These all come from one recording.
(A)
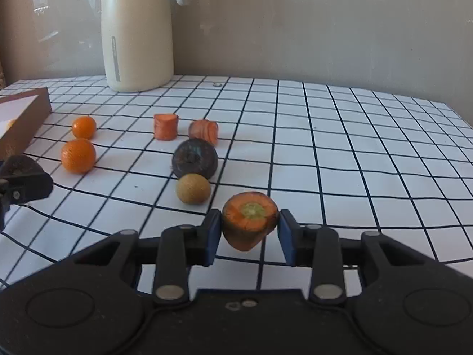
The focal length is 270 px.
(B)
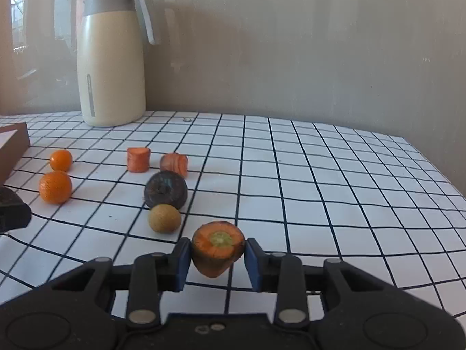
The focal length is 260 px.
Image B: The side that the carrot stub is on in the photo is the left.
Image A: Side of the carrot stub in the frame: left.
